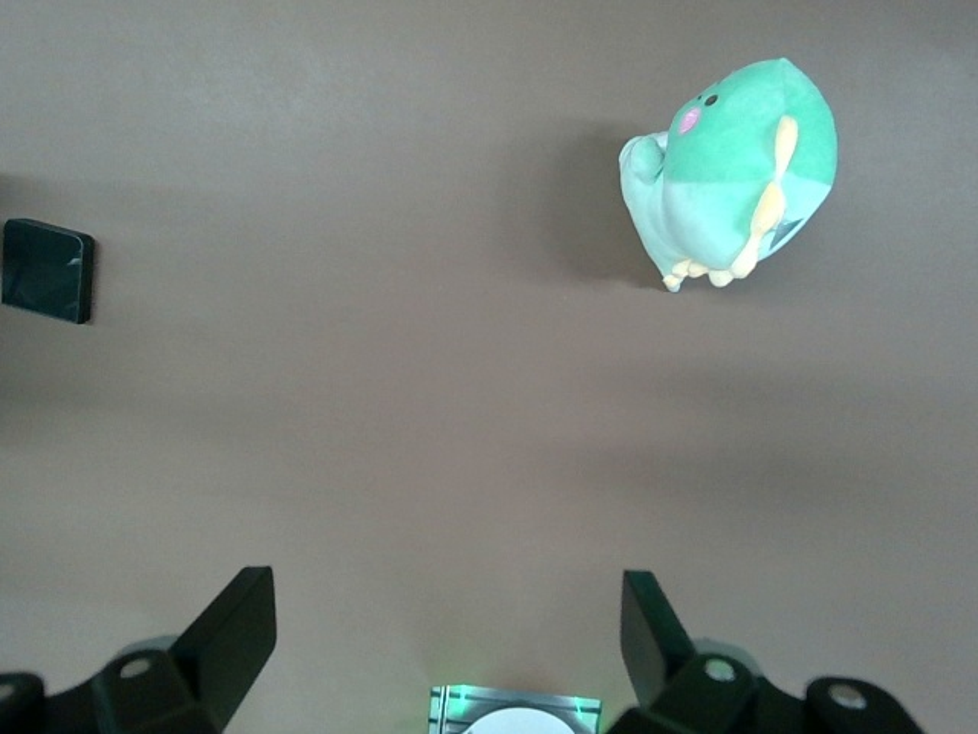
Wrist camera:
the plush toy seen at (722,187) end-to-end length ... 0.167 m
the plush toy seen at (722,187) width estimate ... 0.109 m
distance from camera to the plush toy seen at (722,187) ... 0.361 m
